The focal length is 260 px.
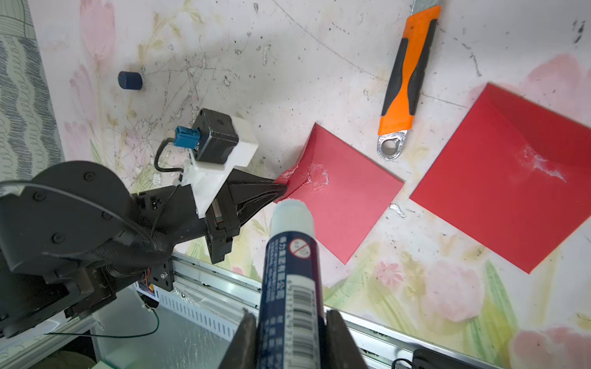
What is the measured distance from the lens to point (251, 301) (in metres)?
0.404

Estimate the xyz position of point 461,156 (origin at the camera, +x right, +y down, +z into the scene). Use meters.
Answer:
(0.144, -0.023, 0.230)

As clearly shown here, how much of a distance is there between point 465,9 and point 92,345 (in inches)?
45.36

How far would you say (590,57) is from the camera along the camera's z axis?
7.21 inches

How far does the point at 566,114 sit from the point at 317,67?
0.203 meters

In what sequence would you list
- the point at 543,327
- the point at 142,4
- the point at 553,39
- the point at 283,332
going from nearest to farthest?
the point at 283,332 → the point at 553,39 → the point at 543,327 → the point at 142,4

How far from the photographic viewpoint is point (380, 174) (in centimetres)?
26.7

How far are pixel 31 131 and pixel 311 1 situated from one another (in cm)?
70.4

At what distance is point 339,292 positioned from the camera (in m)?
0.325

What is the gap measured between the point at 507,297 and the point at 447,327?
6.3 centimetres

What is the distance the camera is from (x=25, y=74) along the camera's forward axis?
554mm

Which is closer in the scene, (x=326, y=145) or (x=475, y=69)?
(x=475, y=69)

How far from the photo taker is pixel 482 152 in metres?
0.222

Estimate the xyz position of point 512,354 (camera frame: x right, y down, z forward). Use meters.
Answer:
(0.202, 0.148, 0.252)

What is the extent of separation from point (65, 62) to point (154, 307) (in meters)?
0.504

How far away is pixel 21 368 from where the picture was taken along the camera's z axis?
0.640 m

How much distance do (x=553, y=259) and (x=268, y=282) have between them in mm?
253

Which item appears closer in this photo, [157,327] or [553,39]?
[553,39]

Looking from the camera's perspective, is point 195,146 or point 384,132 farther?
point 384,132

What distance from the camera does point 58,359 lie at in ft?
2.533

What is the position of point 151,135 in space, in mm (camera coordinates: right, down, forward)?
(-244, -77, 428)

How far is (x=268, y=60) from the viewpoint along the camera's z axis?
295mm

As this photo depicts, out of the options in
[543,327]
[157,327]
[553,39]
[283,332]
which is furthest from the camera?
[157,327]
